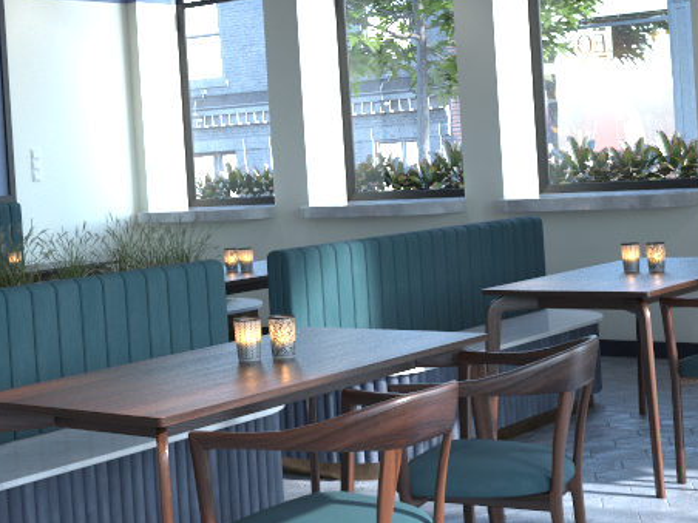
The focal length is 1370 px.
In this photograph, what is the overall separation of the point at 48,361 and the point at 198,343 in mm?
758

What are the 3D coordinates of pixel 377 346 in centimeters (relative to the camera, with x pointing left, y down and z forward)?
(-8, 25, 405)

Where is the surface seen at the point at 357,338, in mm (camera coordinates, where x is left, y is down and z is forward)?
(-24, 236, 4247)

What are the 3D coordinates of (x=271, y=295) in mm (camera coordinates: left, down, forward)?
(325, 141, 5704)

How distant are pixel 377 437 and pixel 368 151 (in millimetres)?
7321

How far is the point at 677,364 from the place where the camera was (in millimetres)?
5358

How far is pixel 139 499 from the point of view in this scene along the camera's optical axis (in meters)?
4.34

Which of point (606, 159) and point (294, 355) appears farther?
point (606, 159)

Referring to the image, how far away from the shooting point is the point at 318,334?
14.5ft

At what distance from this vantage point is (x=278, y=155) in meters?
10.1

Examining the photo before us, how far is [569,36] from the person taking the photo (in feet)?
30.1

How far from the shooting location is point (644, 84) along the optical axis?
8.92m

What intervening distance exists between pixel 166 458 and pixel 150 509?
1.37 metres

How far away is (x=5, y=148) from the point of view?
32.2 ft

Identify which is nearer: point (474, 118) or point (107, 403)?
point (107, 403)

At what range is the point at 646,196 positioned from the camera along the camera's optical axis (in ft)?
26.7

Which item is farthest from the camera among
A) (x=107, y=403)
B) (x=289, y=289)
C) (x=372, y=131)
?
(x=372, y=131)

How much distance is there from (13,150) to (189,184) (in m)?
1.82

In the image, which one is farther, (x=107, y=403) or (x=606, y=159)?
(x=606, y=159)

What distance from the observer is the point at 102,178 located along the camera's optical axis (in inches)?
418

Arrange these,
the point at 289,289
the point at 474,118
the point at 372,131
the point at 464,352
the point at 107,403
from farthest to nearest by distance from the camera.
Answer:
1. the point at 372,131
2. the point at 474,118
3. the point at 289,289
4. the point at 464,352
5. the point at 107,403

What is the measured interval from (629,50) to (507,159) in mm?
1042

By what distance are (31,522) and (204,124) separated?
24.2 ft
